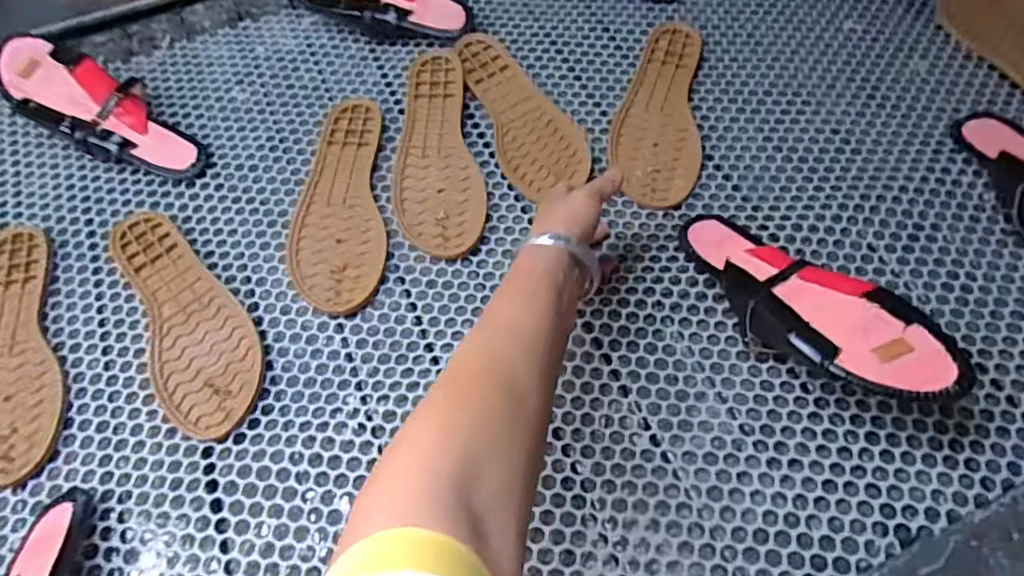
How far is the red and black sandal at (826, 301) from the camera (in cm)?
47.4
